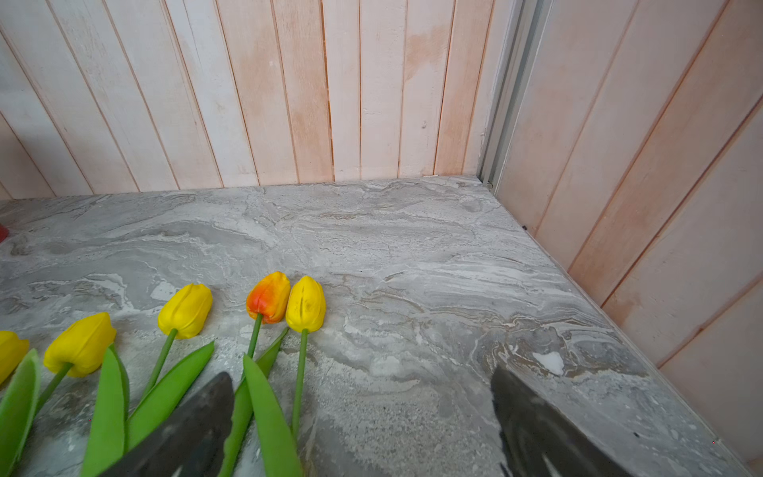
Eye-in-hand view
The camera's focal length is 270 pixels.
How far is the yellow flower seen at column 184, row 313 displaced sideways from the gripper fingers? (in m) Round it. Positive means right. -0.15
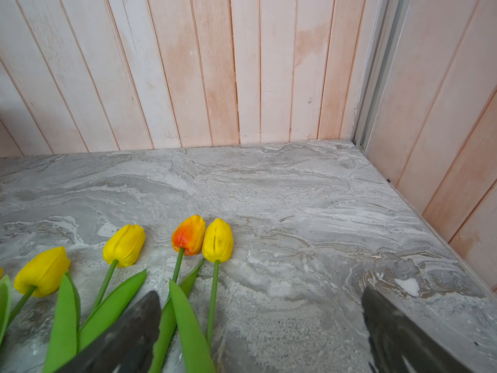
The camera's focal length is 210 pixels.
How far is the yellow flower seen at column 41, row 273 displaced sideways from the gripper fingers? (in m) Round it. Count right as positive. -0.22
